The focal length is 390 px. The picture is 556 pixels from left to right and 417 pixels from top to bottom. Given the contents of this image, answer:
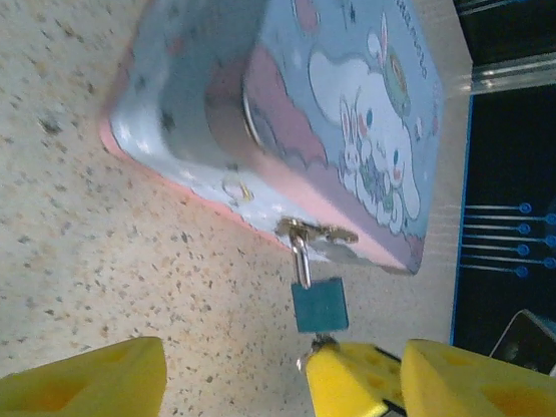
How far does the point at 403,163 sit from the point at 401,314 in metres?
0.279

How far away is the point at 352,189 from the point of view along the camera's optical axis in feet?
0.497

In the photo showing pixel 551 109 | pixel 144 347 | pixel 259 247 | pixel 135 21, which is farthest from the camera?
pixel 551 109

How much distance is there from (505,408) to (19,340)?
13.8 cm

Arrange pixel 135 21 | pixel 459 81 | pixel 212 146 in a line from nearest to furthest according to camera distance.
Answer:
pixel 212 146 → pixel 135 21 → pixel 459 81

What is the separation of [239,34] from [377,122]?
8.1cm

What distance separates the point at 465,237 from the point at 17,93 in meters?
0.733

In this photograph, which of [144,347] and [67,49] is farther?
[67,49]

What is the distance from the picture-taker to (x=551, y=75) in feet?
2.251

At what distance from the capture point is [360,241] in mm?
173

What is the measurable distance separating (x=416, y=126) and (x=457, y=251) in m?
0.506

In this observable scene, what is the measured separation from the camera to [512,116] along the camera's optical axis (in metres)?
0.724

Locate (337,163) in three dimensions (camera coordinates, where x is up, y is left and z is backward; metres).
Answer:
(0.016, -0.021, -0.141)

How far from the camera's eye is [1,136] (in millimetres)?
121

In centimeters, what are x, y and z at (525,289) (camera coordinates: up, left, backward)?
(-13.3, -40.8, -63.6)

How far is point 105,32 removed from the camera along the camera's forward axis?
0.486 feet

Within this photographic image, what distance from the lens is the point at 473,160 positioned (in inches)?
29.29

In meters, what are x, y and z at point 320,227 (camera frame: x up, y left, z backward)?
(-0.008, -0.018, -0.164)

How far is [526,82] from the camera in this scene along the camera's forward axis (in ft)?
2.323

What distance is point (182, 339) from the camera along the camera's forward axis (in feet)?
0.590

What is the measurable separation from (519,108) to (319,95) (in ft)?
2.456

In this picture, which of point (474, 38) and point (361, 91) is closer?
point (361, 91)

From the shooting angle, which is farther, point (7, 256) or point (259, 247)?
point (259, 247)
